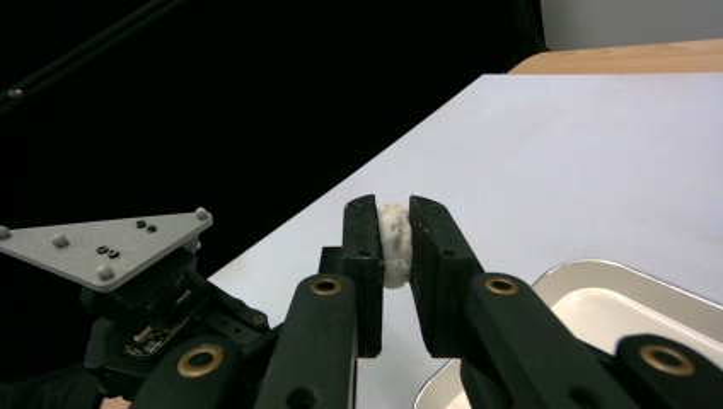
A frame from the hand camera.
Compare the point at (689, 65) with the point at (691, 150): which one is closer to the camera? the point at (691, 150)
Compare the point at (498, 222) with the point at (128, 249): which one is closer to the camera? the point at (128, 249)
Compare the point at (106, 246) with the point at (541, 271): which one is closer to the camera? the point at (106, 246)
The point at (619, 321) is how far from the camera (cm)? 19.8 centimetres
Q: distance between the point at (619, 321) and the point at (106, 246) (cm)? 25.0 centimetres
